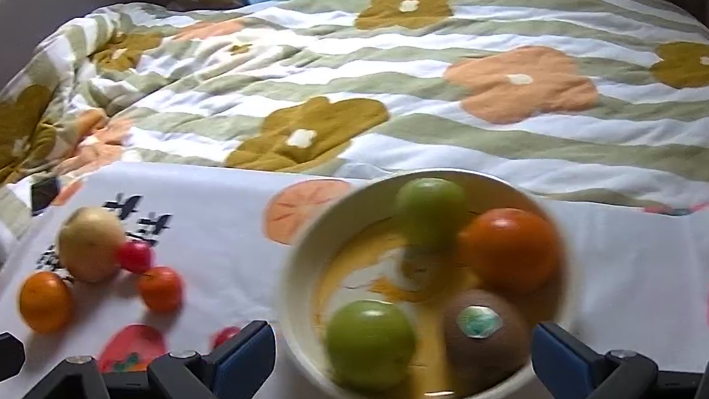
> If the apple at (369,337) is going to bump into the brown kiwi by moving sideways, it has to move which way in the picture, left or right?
Right.
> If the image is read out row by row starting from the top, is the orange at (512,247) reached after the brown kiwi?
No.
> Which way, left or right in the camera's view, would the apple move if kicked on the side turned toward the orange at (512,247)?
Left.
